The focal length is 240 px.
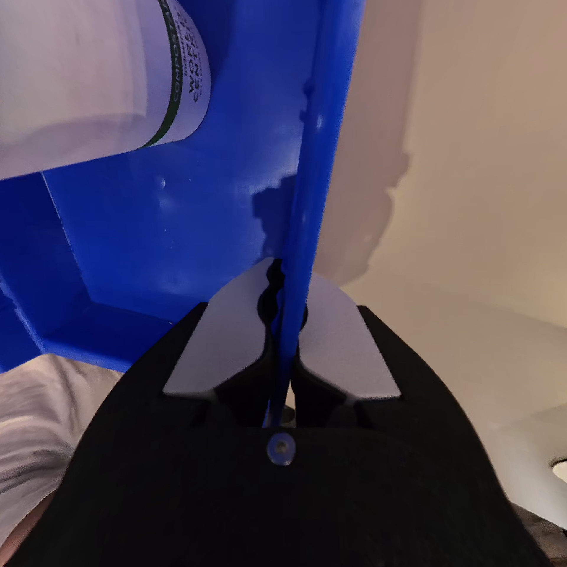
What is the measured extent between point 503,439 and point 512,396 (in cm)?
14.6

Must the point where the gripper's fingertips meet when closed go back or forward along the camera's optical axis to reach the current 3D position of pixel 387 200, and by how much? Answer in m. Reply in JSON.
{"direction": "forward", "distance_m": 0.059}

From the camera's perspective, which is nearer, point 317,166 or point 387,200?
point 317,166

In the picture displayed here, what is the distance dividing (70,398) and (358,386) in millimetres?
537

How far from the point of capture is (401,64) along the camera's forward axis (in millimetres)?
155

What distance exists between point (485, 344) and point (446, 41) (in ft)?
0.88

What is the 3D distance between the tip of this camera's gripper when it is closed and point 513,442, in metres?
0.49

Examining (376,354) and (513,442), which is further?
(513,442)

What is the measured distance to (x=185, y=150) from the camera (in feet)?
0.46

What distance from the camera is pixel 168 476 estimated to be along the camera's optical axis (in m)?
0.04

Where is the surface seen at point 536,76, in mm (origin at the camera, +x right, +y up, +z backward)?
(155, 127, -145)

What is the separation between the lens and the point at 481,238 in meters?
0.20

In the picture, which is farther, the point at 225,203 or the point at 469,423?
the point at 225,203

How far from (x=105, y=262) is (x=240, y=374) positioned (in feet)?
0.62

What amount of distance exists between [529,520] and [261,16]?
3.28 meters

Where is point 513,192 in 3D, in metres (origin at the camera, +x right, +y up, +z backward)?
(0.173, 0.069, -0.179)

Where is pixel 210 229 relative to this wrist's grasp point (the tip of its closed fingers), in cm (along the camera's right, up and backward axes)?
(-5.0, 2.7, -2.2)

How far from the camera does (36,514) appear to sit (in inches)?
13.91

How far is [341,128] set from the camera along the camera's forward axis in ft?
0.60

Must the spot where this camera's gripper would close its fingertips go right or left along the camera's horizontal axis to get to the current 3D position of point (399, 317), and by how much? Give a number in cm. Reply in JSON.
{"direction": "right", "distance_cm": 12.9}

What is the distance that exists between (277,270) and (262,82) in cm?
9.4

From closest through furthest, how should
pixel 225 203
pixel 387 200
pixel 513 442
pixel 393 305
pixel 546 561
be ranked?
pixel 546 561 < pixel 225 203 < pixel 387 200 < pixel 393 305 < pixel 513 442

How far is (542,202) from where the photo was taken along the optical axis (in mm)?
178

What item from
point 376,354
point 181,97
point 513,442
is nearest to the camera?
point 376,354

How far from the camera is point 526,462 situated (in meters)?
0.39

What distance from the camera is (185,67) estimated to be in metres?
0.10

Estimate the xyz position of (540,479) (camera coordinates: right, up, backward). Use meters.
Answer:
(0.432, -0.329, -0.399)
